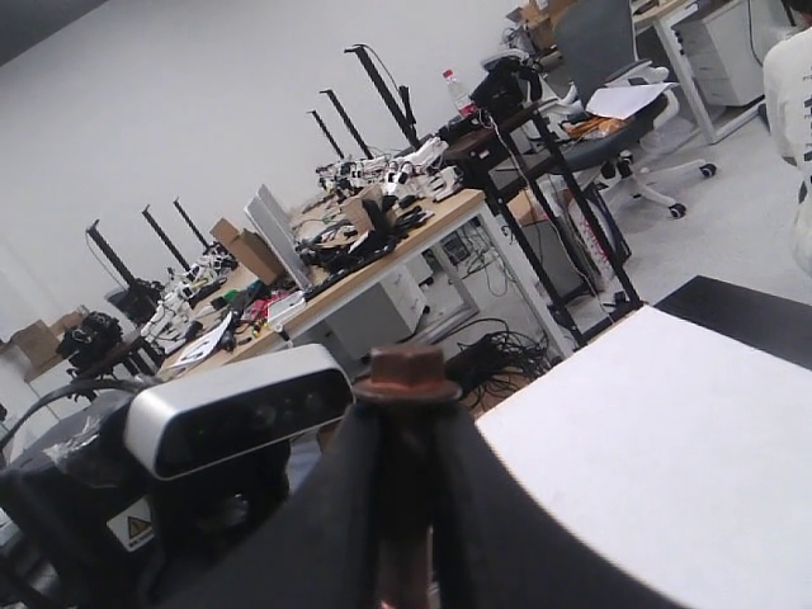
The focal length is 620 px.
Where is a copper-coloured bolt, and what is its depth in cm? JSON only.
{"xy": [407, 373], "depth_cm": 11.0}
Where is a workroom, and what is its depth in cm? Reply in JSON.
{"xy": [407, 305], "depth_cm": 335.8}
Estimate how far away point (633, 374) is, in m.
0.655
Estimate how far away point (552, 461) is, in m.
0.607
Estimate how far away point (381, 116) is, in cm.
487.6
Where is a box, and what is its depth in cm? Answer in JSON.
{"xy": [246, 246], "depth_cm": 218.4}
